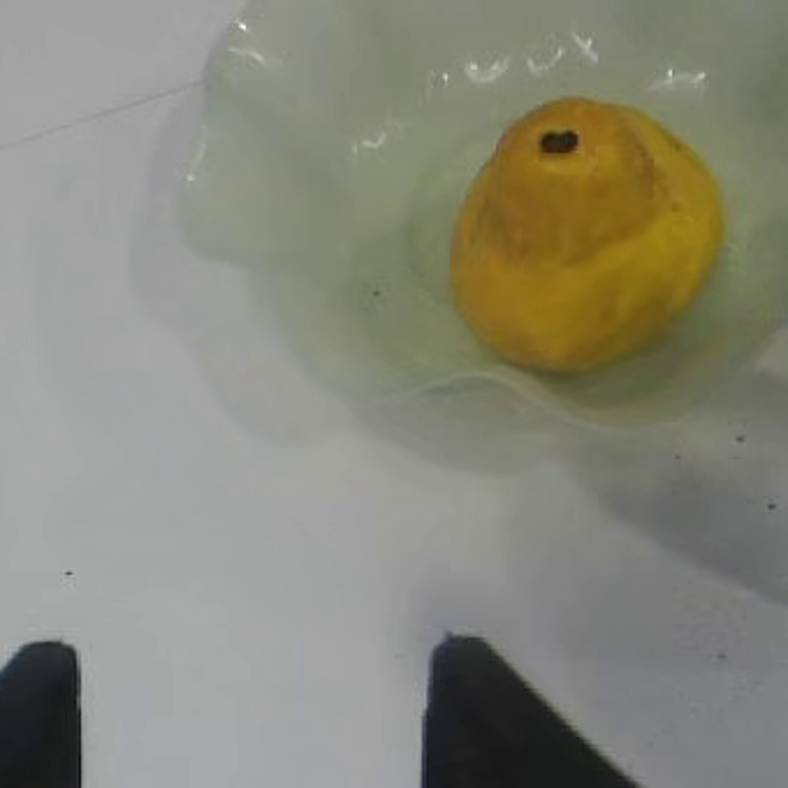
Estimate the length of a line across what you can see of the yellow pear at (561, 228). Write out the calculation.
Real size ≈ 6.9 cm
Opposite edges: (479, 177), (687, 307)
Size in the image = √((687 - 479)² + (307 - 177)²) = 245 px
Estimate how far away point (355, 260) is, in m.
0.377
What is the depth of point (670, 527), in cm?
31.0
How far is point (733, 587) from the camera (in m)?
0.298
